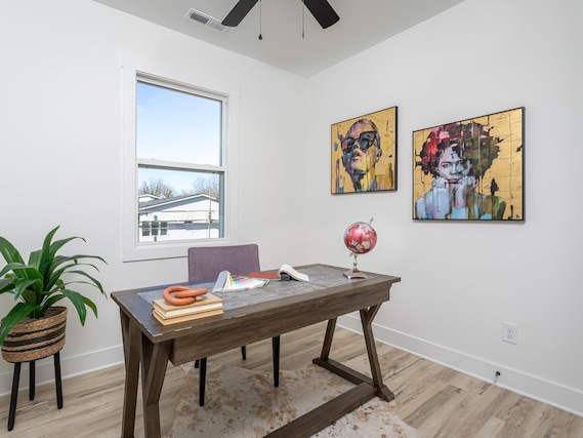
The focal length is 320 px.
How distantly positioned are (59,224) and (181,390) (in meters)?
1.35

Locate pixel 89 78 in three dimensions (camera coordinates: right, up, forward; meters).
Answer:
(-1.42, 0.98, 2.17)

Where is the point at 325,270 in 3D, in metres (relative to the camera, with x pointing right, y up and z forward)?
(0.23, -0.35, 2.18)

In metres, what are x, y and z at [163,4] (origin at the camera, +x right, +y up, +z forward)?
(-0.92, 1.53, 2.23)

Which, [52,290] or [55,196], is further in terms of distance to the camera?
[55,196]

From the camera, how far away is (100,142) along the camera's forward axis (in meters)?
2.23

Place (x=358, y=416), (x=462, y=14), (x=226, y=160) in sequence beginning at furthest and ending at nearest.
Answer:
(x=226, y=160) > (x=462, y=14) > (x=358, y=416)

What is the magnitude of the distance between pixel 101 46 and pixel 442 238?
2.85 meters

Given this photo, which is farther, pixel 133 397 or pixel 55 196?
pixel 55 196

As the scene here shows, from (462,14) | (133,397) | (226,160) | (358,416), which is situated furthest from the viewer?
(226,160)

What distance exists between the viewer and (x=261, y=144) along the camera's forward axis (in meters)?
3.16

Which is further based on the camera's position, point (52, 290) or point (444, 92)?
point (444, 92)

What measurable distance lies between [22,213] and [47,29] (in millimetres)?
1215

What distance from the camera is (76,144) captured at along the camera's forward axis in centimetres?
213

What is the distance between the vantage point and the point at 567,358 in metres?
1.90

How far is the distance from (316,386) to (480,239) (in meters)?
1.48

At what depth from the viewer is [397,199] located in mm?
2721

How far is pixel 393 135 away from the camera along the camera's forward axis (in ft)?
8.89

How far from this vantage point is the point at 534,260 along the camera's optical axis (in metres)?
2.02

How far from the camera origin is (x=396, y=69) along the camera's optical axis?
8.92ft

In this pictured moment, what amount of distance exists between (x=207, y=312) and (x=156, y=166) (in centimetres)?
180

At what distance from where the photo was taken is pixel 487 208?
2.18 meters

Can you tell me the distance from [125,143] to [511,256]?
2.79 metres
